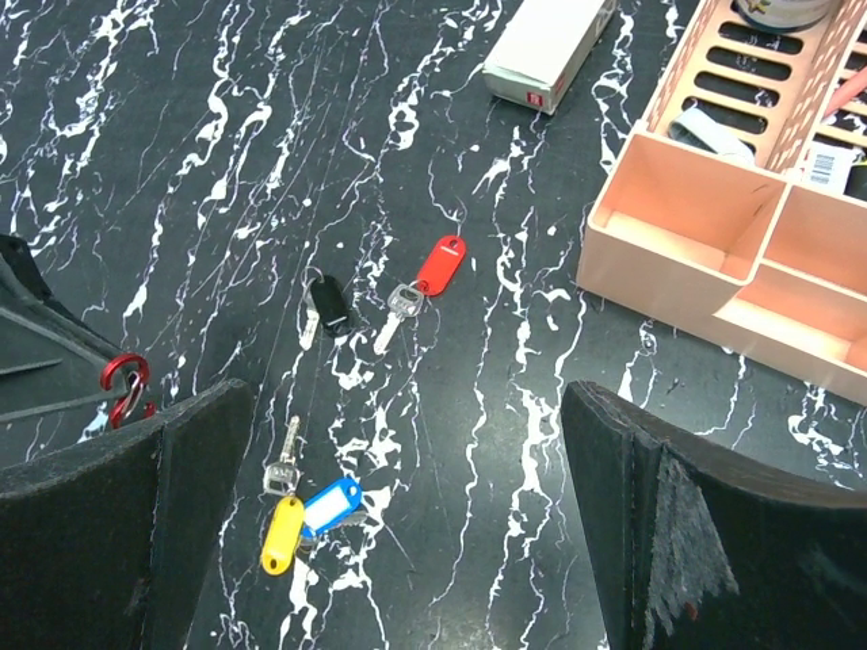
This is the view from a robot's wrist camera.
To tow the yellow key located at <287, 522> over to the red key located at <443, 260>, which way should the robot drag it, left or right? -> Right.
Would a left-to-right scan of this photo reach the red key located at <443, 260> before the yellow key located at <287, 522>? -> No.
